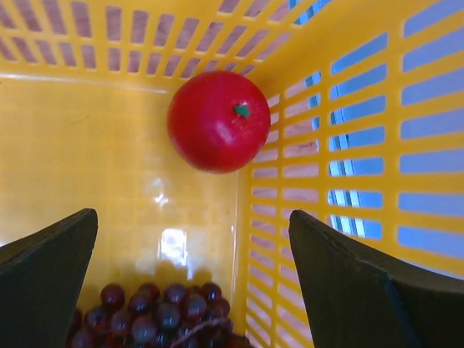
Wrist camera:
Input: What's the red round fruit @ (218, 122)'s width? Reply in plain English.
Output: Width-wise, the red round fruit @ (218, 122) comes in at 7.4cm.
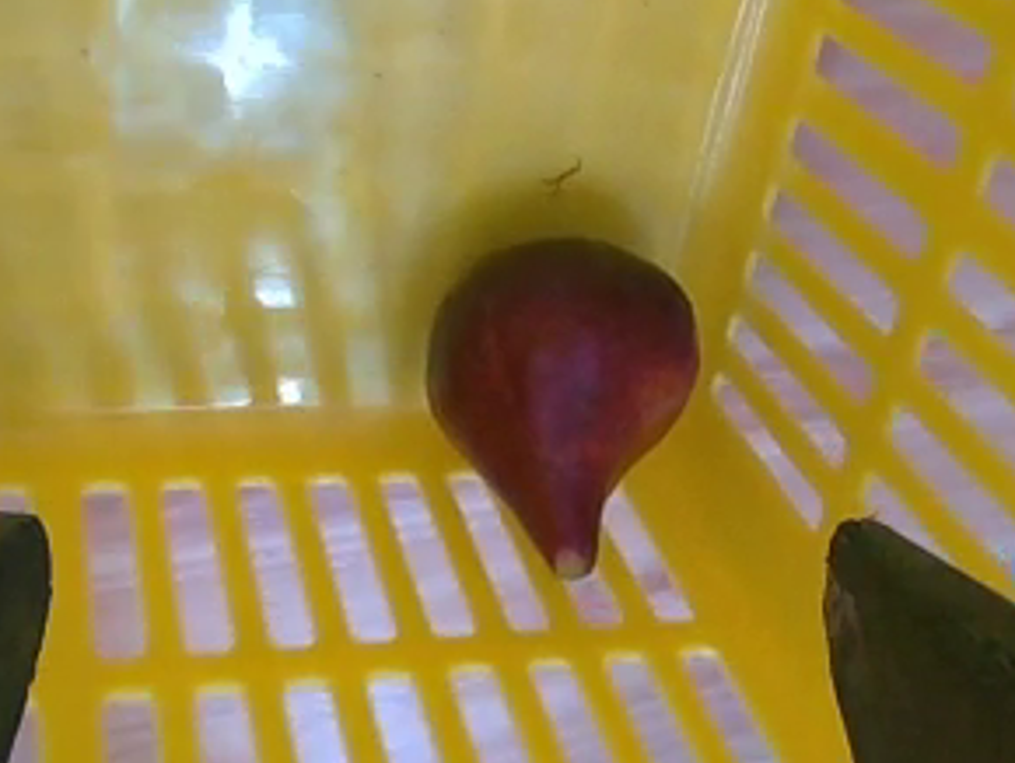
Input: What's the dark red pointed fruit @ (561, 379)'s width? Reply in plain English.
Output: Width-wise, the dark red pointed fruit @ (561, 379) comes in at 4.8cm.
